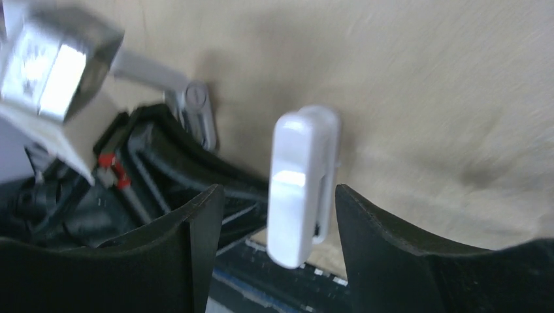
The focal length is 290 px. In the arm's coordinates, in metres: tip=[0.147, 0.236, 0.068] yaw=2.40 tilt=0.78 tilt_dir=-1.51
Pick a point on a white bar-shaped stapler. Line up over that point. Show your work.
White bar-shaped stapler: at (306, 135)
Going straight down, the gripper lands at: (298, 177)
Gap right in the picture ≈ 0.003 m
Gap up in the picture ≈ 0.026 m
Picture right, in the arm's axes = (cos(yaw), sin(yaw)) = (cos(2.40), sin(2.40)) = (-0.737, 0.675)
Picture up, in the arm's axes = (-sin(yaw), cos(yaw)) = (-0.675, -0.737)
Move = gap right × picture right + gap up × picture up = 0.003 × (-0.737, 0.675) + 0.026 × (-0.675, -0.737) = (-0.020, -0.017) m
New position = tip + move = (0.147, 0.236) + (-0.020, -0.017) = (0.127, 0.219) m
Length of the move = √((-0.020)² + (-0.017)²) = 0.026 m
Lined up already (within 0.02 m)? 0.026 ≥ 0.02, so no
